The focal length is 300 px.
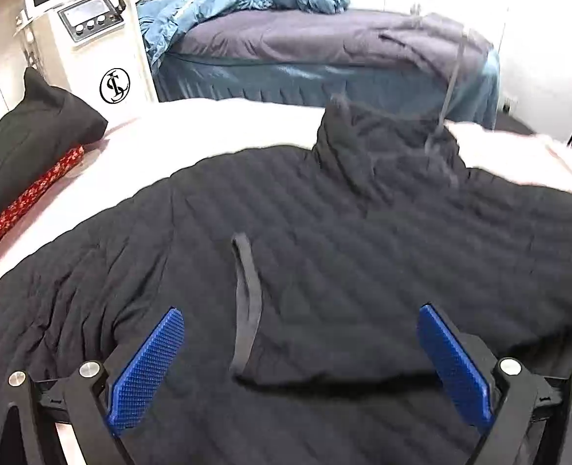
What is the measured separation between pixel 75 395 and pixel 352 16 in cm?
134.8

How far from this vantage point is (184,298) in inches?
8.45

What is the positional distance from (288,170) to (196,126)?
8.99 inches

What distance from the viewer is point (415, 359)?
0.170 metres

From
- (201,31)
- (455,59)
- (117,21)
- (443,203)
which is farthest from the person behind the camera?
(201,31)

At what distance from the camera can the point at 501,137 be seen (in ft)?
1.430

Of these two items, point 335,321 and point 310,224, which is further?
point 310,224

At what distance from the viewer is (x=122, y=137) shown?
447 mm

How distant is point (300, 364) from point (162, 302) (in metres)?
0.111

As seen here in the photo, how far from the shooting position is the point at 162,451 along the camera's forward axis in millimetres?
148

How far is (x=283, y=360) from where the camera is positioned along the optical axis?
18.3 centimetres

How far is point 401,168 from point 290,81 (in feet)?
2.527

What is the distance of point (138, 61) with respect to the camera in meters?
0.938

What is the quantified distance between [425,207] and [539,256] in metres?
0.125

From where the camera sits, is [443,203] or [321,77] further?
[321,77]

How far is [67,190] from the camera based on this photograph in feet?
1.204

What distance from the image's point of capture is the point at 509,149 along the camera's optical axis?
16.24 inches

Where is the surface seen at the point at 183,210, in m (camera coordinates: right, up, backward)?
(-0.097, 0.020, -0.271)

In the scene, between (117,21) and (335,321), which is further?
(117,21)

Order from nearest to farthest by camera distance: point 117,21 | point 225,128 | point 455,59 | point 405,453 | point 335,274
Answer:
1. point 405,453
2. point 335,274
3. point 225,128
4. point 455,59
5. point 117,21

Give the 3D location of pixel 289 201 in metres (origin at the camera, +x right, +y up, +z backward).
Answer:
(0.003, 0.030, -0.287)

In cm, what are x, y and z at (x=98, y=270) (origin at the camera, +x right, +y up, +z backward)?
(-16.4, -3.4, -22.4)

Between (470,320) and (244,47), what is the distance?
1122 millimetres
